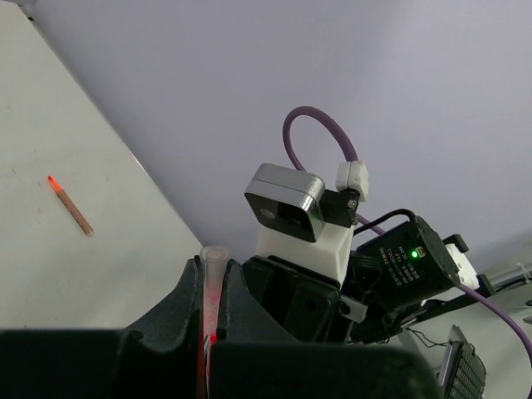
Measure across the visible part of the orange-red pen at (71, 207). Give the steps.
True size: about 10.7 cm
Edges: (48, 176), (92, 235)
Size in the image = sqrt((92 - 48)^2 + (235 - 176)^2) = 74 px
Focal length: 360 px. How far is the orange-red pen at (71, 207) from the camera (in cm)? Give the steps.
Depth = focal length * true size / size in the image = 360 * 10.7 / 74 = 52.1 cm
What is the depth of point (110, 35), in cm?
73.2
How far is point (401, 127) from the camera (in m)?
0.699
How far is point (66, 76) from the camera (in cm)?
70.1
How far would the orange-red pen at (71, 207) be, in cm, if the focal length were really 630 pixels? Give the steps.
Depth = focal length * true size / size in the image = 630 * 10.7 / 74 = 91.1 cm
